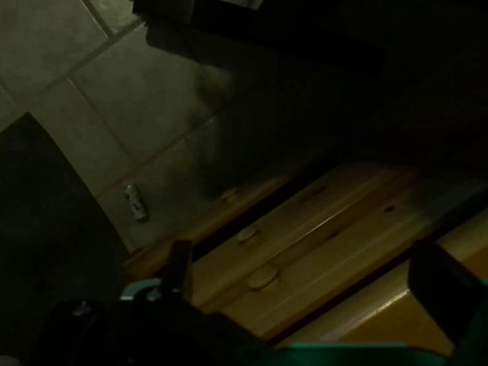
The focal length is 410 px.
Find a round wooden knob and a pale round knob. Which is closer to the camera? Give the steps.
Round wooden knob: at (261, 278), depth ≈ 53.1 cm
Pale round knob: at (247, 233), depth ≈ 72.4 cm
Depths: 53.1 < 72.4
Closer to the camera: round wooden knob
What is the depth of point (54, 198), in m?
1.125
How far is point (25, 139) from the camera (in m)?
1.102
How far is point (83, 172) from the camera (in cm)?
114.1
